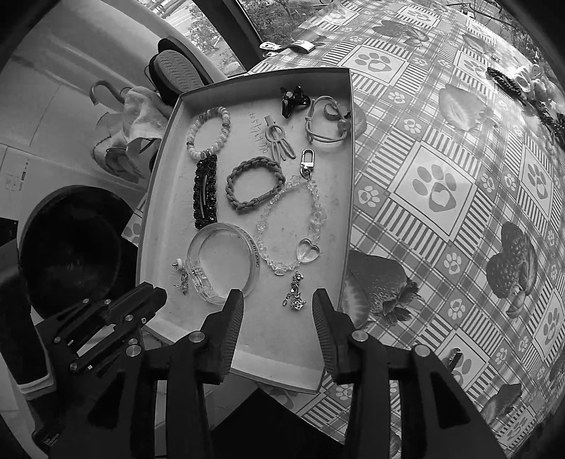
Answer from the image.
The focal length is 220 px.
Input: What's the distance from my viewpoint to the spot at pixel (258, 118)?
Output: 8.3 inches.
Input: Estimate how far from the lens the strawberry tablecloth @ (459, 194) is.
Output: 5.7 inches.
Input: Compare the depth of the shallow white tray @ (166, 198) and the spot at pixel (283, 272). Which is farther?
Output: The shallow white tray @ (166, 198).
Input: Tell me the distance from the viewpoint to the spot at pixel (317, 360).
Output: 6.7 inches.
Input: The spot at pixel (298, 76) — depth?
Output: 7.0 inches.
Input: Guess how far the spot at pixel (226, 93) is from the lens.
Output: 8.4 inches.
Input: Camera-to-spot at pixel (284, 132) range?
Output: 7.7 inches.
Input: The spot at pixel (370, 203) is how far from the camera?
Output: 6.9 inches.
